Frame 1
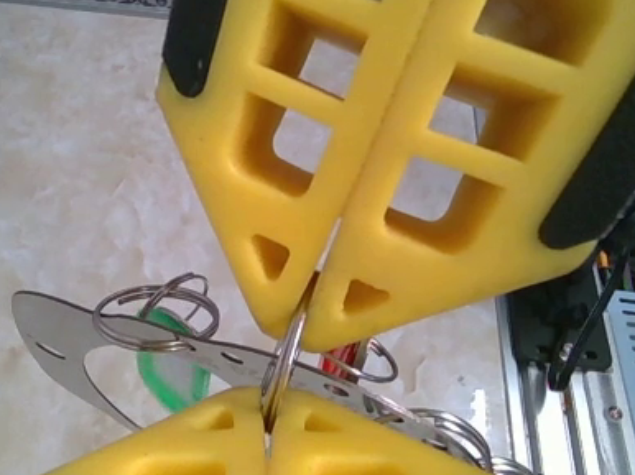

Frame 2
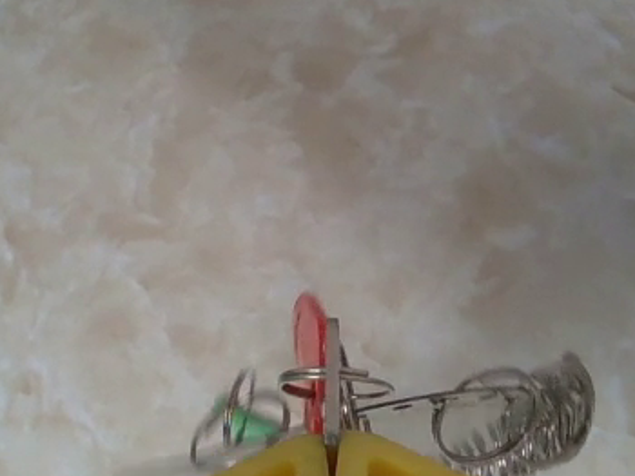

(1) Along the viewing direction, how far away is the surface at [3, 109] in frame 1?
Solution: 0.579 m
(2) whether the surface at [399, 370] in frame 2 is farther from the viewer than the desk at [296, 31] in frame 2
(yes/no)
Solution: no
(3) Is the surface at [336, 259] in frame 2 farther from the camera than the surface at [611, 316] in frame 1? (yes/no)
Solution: no
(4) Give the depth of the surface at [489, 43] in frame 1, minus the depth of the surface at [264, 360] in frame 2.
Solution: -0.294 m
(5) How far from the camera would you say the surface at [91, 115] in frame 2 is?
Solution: 0.448 m
